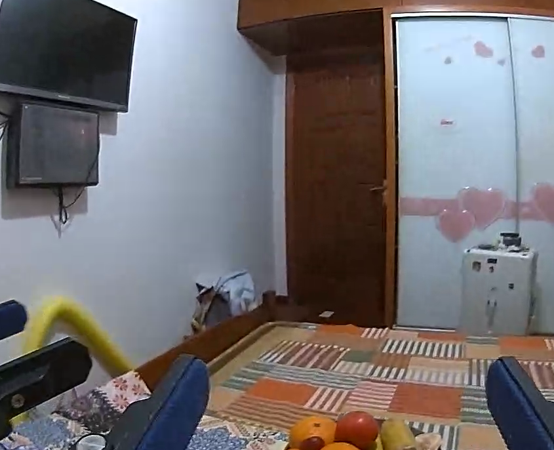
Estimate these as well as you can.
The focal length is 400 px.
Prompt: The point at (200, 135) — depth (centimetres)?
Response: 230.7

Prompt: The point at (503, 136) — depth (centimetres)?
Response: 198.3

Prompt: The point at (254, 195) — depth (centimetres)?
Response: 295.0

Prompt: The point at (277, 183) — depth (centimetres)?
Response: 323.5

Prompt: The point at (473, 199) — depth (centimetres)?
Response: 208.4

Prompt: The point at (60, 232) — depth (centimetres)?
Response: 142.3

